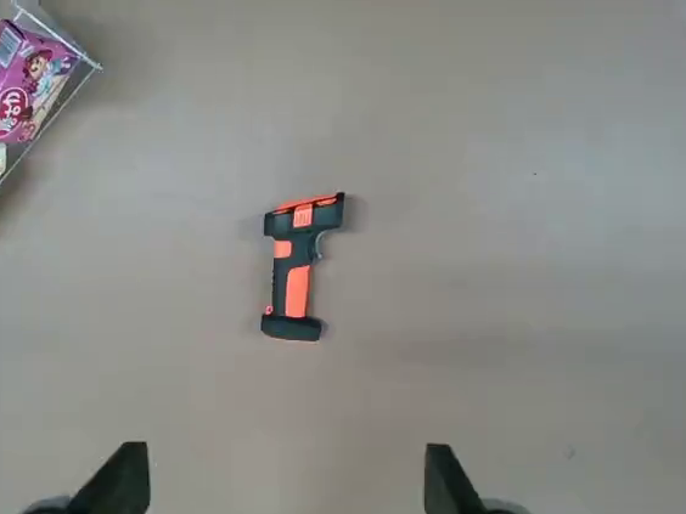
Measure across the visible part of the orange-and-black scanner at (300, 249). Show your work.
Physical size ≈ 18.5 cm
Endpoints: (293, 340), (305, 199)
Size in pixels = √((305 - 293)² + (340 - 199)²) = 142 px
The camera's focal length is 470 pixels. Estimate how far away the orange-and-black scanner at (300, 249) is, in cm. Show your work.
Distance from the camera = focal length · physical size / size in pixels = 470 · 18.5 / 142 = 61.2 cm
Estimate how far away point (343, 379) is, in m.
0.652
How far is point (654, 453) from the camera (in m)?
0.646
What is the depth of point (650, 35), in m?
0.571
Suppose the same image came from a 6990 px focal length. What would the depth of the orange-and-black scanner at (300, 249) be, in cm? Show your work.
Distance from the camera = focal length · physical size / size in pixels = 6990 · 18.5 / 142 = 910.7 cm
